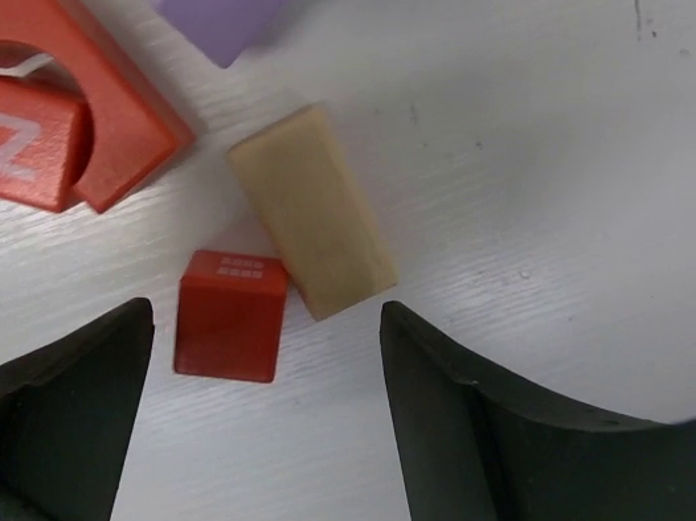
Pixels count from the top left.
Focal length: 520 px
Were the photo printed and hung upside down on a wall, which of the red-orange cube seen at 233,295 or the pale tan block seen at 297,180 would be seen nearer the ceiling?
the red-orange cube
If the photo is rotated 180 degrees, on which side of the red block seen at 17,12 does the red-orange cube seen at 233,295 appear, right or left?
left
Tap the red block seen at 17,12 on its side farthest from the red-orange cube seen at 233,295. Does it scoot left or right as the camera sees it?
right
